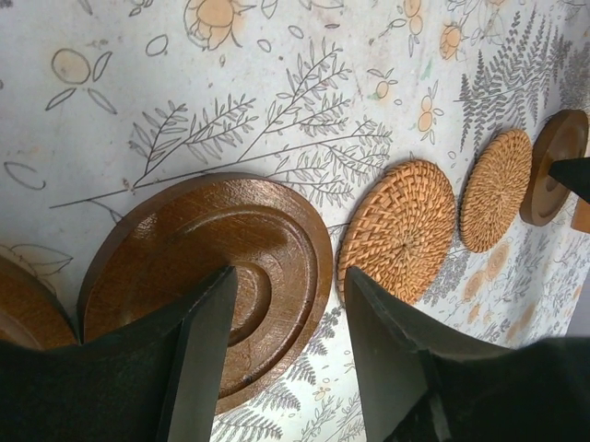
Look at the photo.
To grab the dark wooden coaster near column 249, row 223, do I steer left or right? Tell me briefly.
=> Left, that's it.
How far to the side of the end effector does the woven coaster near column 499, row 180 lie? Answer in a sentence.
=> I'd say 16 centimeters right.
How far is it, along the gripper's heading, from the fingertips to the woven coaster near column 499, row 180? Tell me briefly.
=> Close to 12 centimeters.
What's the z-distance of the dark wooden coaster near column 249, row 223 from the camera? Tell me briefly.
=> 14 centimeters from the camera.
